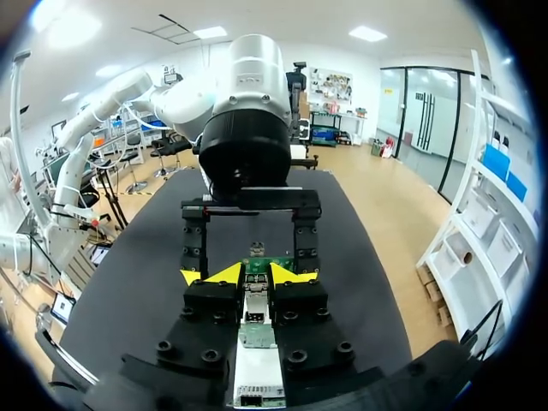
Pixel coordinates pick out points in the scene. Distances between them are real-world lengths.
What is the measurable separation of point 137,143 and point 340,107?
4.226 meters

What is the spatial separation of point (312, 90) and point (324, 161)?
194.3cm

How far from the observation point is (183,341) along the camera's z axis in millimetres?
48

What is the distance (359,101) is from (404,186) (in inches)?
101.07

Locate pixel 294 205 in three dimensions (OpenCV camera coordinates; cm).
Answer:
(2.6, 0.5, 15.3)

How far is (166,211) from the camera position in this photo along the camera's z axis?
50.0cm

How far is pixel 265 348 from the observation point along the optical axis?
18.6 centimetres

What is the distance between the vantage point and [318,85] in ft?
11.108

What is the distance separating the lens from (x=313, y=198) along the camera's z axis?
0.156 meters

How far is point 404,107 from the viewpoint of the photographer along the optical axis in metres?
2.707

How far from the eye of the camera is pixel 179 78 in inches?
126.73

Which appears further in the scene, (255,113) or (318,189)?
(318,189)

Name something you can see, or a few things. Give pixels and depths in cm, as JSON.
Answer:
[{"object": "silver optical module", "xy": [254, 311], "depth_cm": 12.2}]

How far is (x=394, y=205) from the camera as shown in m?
1.766

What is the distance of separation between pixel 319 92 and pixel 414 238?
11.798 feet

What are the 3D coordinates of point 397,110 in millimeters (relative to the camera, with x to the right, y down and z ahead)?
(3127, -2073, 2949)

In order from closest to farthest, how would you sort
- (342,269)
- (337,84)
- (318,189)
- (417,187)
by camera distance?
1. (342,269)
2. (318,189)
3. (417,187)
4. (337,84)

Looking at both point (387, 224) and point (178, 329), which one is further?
point (387, 224)
